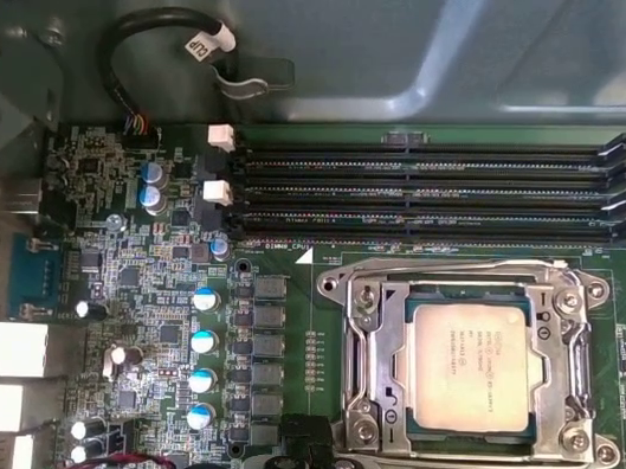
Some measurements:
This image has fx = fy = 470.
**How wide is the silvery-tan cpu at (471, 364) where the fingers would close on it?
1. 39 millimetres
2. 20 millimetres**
1

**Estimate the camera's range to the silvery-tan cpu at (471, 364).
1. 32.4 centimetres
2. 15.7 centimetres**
2

